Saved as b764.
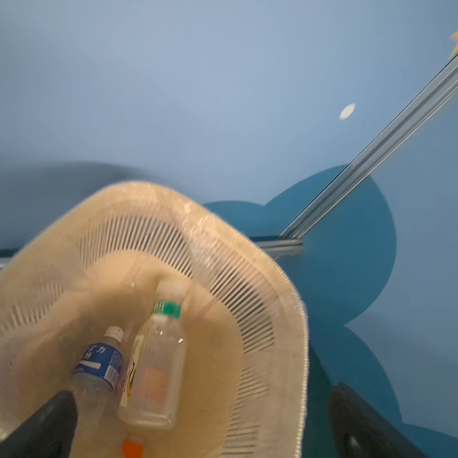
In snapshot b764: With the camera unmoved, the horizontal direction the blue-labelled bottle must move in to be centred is right.
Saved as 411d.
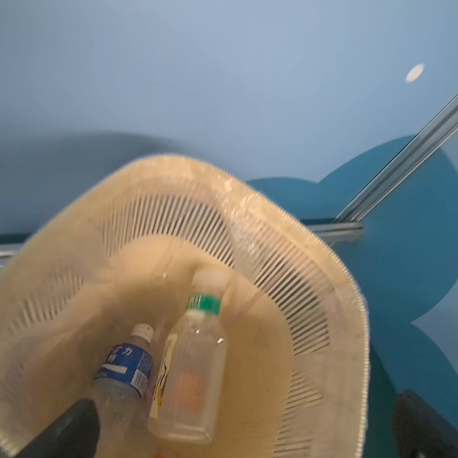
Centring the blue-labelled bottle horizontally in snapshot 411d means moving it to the right.
